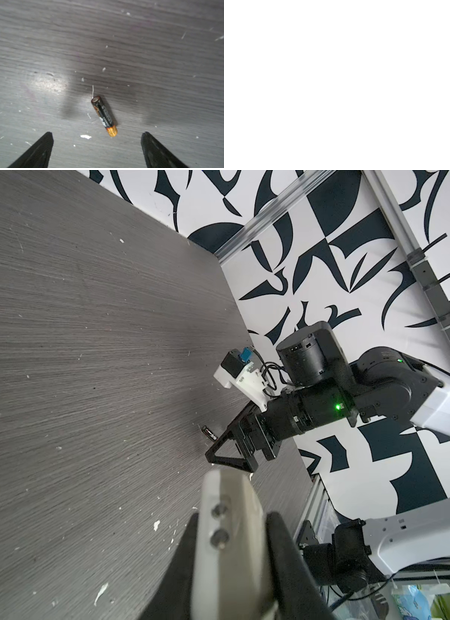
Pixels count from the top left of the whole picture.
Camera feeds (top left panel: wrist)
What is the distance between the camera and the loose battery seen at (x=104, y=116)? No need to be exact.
approximately 0.09 m
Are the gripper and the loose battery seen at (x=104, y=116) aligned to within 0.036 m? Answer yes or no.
yes
